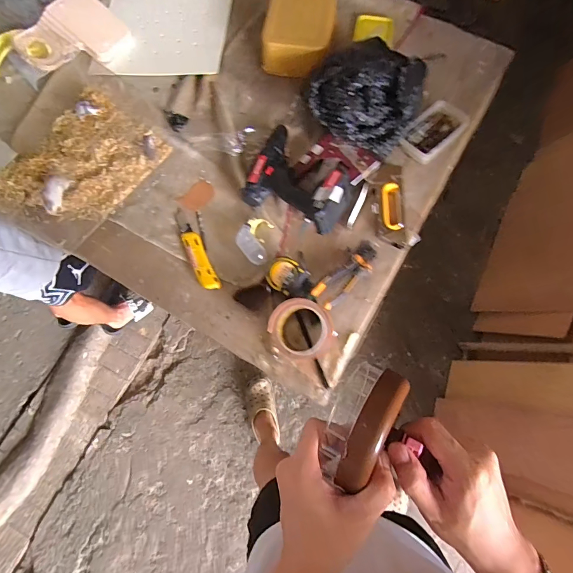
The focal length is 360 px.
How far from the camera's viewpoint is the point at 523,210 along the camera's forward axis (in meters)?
1.36

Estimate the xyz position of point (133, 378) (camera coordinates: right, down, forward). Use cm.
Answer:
(-61.0, 36.8, 141.7)

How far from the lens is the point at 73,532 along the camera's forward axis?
49.56 inches

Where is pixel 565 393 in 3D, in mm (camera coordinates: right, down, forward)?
(847, 325, 1080)

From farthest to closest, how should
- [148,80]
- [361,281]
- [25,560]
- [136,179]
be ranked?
[25,560] > [148,80] > [136,179] > [361,281]

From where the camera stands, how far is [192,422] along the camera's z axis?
135.0 centimetres

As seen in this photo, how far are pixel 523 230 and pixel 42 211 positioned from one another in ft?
4.91

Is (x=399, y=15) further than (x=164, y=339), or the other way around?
(x=164, y=339)

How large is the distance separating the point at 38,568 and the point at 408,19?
2.02m

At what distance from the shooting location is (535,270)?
128.2 cm

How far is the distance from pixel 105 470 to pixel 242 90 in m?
1.36

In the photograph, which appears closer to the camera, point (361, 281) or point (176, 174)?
point (361, 281)

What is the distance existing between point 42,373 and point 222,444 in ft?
2.69

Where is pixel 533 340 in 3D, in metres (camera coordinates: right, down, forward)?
(0.817, 0.178, 1.178)

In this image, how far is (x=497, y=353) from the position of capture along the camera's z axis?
124.5 centimetres

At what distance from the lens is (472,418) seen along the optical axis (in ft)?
4.25

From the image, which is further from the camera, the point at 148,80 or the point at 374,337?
the point at 374,337

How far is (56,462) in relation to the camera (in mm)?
1335

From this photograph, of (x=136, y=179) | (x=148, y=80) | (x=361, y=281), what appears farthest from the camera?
(x=148, y=80)

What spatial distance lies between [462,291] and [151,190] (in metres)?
1.26

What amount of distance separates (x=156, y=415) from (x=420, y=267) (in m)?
1.22

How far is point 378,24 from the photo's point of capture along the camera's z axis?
0.83 metres

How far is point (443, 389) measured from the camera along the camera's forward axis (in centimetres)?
135.3
